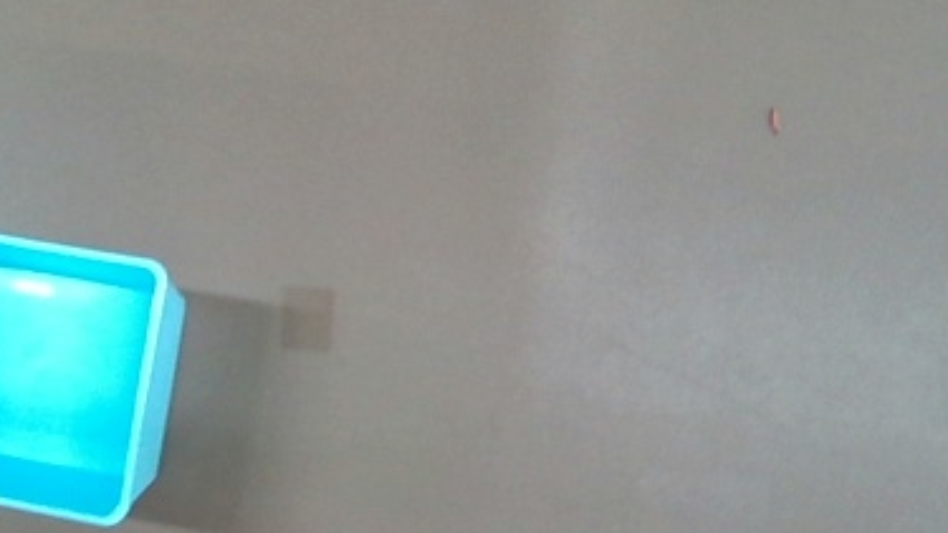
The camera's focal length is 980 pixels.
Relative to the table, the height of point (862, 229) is 0.000 m.
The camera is 0.459 m above the table.
